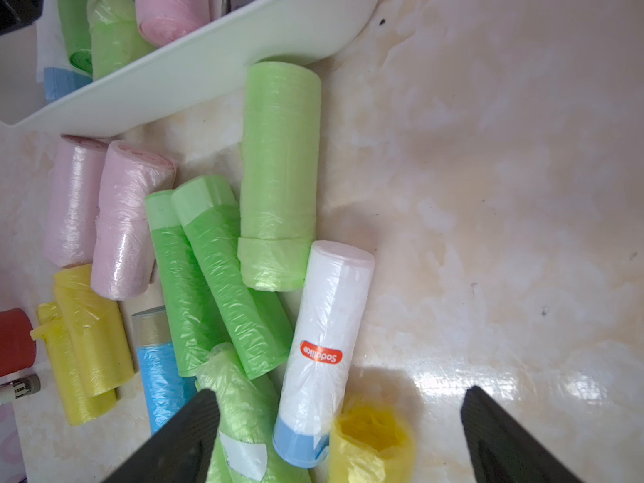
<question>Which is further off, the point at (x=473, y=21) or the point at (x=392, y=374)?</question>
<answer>point at (x=392, y=374)</answer>
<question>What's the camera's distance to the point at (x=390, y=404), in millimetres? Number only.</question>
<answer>203</answer>
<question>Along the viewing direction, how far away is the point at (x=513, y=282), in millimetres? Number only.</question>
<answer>163</answer>
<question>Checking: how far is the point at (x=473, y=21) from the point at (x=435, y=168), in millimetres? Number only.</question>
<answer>81</answer>
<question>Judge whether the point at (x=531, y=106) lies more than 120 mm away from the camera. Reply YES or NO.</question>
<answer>YES</answer>
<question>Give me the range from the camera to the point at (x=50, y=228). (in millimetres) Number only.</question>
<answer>306</answer>
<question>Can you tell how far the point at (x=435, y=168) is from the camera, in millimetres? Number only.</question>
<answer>178</answer>
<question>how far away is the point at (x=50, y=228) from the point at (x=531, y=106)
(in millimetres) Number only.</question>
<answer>433</answer>
